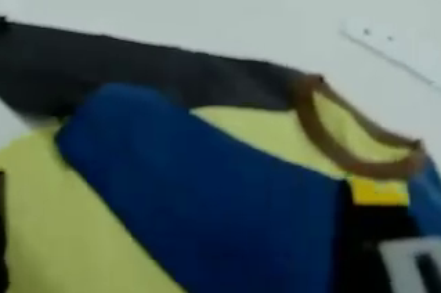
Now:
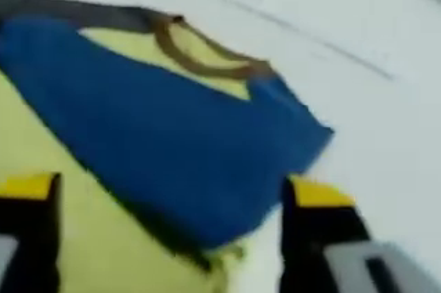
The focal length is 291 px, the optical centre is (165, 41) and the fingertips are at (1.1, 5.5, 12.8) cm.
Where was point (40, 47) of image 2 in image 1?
[147, 147]
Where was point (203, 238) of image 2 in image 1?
out of view
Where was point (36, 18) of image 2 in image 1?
[132, 91]
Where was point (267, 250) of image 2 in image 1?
out of view
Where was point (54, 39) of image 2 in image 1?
[164, 129]
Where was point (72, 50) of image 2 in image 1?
[195, 152]
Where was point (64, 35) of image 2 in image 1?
[175, 120]
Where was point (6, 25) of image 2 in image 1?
[89, 103]
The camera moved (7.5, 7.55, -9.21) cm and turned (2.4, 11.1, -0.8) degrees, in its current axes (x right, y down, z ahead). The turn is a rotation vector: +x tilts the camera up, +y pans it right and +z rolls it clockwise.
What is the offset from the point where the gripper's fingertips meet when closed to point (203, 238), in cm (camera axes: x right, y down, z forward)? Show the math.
In image 1: out of view, so can't triangulate
Depth by eye ~ 13.6 cm
Right of the camera ~ 2.2 cm
Down from the camera ~ 11.1 cm
Offset = (right, down, depth) - fingertips = (2.2, 11.1, 13.6) - (1.1, 5.5, 12.8) = (1.1, 5.6, 0.8) cm
Would closing now pinch that exact spot? no
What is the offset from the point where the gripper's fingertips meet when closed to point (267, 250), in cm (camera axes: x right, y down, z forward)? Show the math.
In image 1: out of view, so can't triangulate
Depth by eye ~ 14.1 cm
Right of the camera ~ 6.5 cm
Down from the camera ~ 13.3 cm
Offset = (right, down, depth) - fingertips = (6.5, 13.3, 14.1) - (1.1, 5.5, 12.8) = (5.4, 7.8, 1.3) cm
Would closing now pinch that exact spot? no
